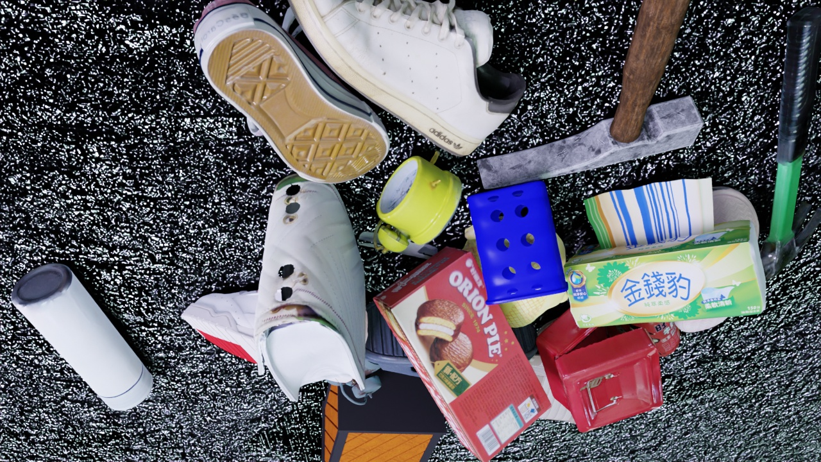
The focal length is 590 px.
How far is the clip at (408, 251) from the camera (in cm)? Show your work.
Edge pixels: (358, 237), (435, 253)
Real size across the line of sight: about 9.2 cm
Size in the image = sqrt((435 - 358)^2 + (253 - 237)^2) = 79 px
Depth = focal length * real size / size in the image = 590 * 9.2 / 79 = 68.7 cm
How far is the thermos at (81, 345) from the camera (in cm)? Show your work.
Edge pixels: (28, 273), (144, 399)
Real size across the line of sight: about 21.4 cm
Size in the image = sqrt((144 - 28)^2 + (399 - 273)^2) = 171 px
Depth = focal length * real size / size in the image = 590 * 21.4 / 171 = 73.8 cm
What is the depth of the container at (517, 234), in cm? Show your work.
Edge pixels: (506, 187), (527, 299)
Real size across the line of sight: about 12.1 cm
Size in the image = sqrt((527 - 506)^2 + (299 - 187)^2) = 114 px
Depth = focal length * real size / size in the image = 590 * 12.1 / 114 = 62.6 cm
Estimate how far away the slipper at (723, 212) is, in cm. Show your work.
Edge pixels: (737, 190), (698, 332)
Real size across the line of sight: about 18.5 cm
Size in the image = sqrt((737 - 698)^2 + (332 - 190)^2) = 147 px
Depth = focal length * real size / size in the image = 590 * 18.5 / 147 = 74.3 cm
